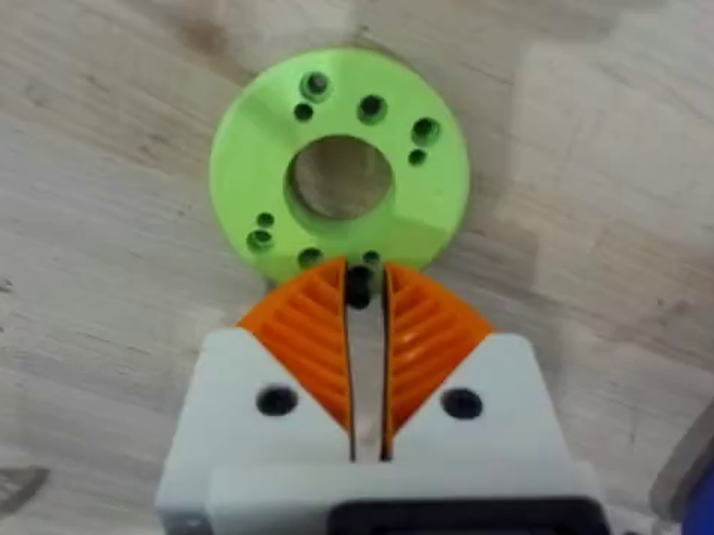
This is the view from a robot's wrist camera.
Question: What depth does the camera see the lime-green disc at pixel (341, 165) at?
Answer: 7.8 inches

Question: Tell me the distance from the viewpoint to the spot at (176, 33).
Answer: 7.0 inches

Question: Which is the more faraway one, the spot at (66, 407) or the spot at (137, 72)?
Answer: the spot at (66, 407)

